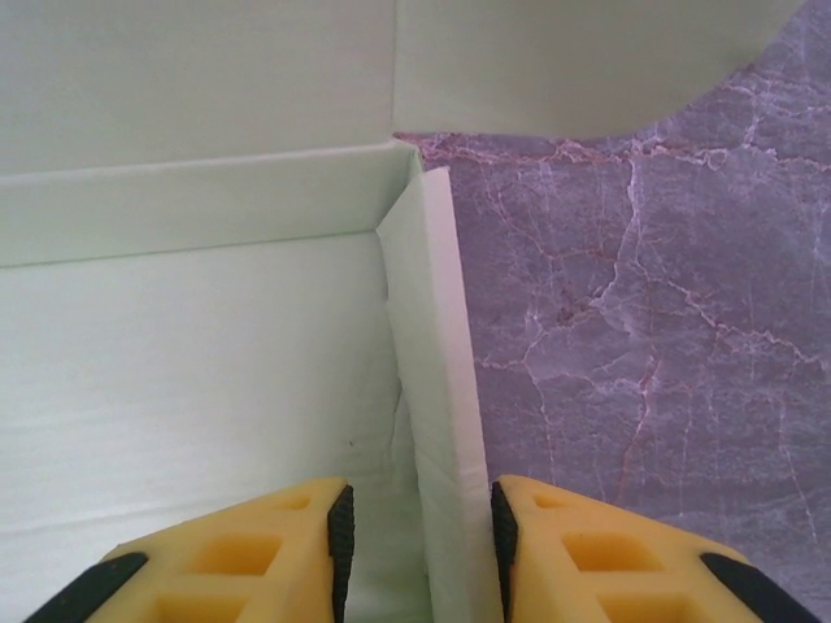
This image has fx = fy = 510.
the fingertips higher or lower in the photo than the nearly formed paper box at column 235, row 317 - Lower.
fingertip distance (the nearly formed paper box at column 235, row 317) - 5.9 cm.
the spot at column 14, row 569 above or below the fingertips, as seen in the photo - Below.
